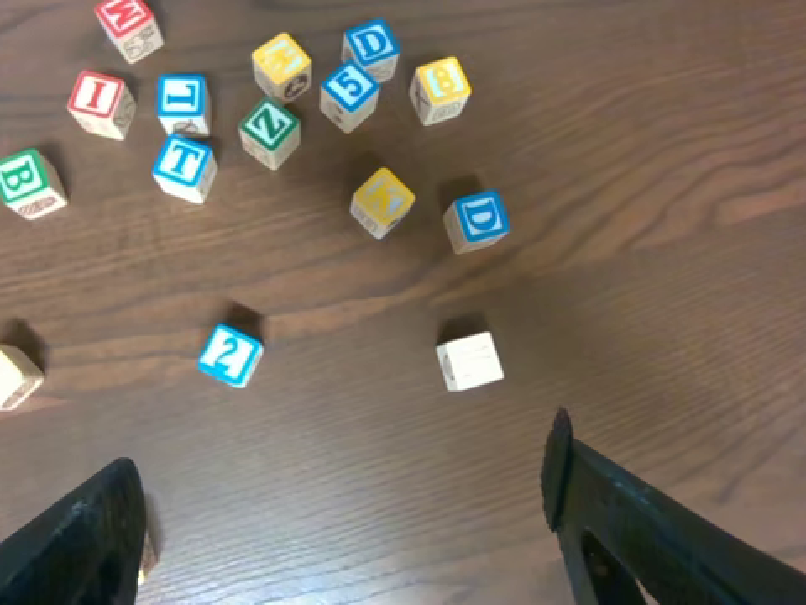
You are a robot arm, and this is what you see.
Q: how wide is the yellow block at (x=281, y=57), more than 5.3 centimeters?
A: No
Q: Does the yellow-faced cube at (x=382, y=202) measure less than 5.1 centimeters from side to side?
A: Yes
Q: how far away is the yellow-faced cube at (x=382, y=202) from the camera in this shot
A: 35.1 centimeters
